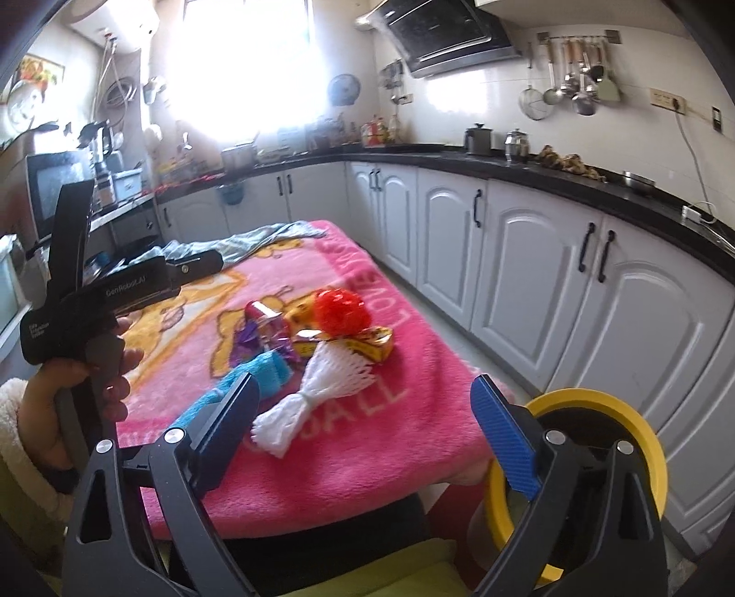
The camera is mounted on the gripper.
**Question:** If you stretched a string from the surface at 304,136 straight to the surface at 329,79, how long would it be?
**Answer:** approximately 58 centimetres

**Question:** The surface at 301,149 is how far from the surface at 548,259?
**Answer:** approximately 203 centimetres

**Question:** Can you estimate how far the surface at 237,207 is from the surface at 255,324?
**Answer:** approximately 155 centimetres

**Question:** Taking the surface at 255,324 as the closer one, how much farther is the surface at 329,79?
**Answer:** approximately 149 centimetres

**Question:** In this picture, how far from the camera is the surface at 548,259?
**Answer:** approximately 64 centimetres

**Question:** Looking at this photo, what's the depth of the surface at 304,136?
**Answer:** approximately 197 centimetres

